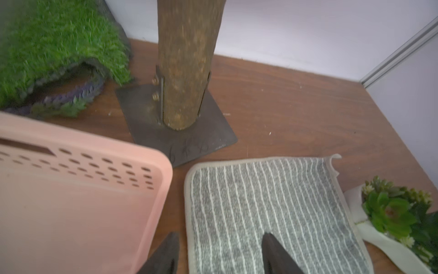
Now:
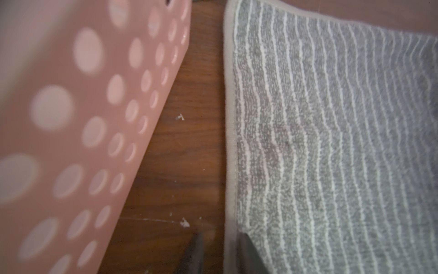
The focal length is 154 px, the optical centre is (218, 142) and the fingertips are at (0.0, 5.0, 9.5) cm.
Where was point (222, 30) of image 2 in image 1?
[183, 194]
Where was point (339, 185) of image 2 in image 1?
out of view
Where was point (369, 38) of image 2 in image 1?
[280, 169]
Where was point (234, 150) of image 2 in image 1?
out of view
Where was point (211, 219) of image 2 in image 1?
out of view
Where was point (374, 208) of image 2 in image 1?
out of view
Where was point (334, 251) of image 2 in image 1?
out of view
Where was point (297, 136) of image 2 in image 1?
[238, 261]
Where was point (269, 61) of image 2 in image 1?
[216, 205]
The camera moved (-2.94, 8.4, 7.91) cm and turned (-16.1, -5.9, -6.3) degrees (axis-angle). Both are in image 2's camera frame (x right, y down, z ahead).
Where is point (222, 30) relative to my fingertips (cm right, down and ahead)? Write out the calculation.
In image 1: (183, 194)
Lens distortion: small, but non-square pixels can throw off triangulation
Depth by eye: about 13.4 cm
Right of the camera: about 0.4 cm
Down from the camera: about -9.2 cm
From the fingertips = (right, down, depth) - fingertips = (0.4, -9.2, 13.4) - (0.0, 5.0, 9.5) = (0.4, -14.2, 3.9) cm
Is that point where the fingertips would close? no
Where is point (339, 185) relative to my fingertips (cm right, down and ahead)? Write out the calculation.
In image 1: out of view, so can't triangulate
Depth by eye: about 11.3 cm
Right of the camera: about 8.9 cm
Down from the camera: about 2.9 cm
From the fingertips = (right, down, depth) - fingertips = (8.9, 2.9, 11.3) - (0.0, 5.0, 9.5) = (8.9, -2.1, 1.8) cm
Is that point where the fingertips would close? no
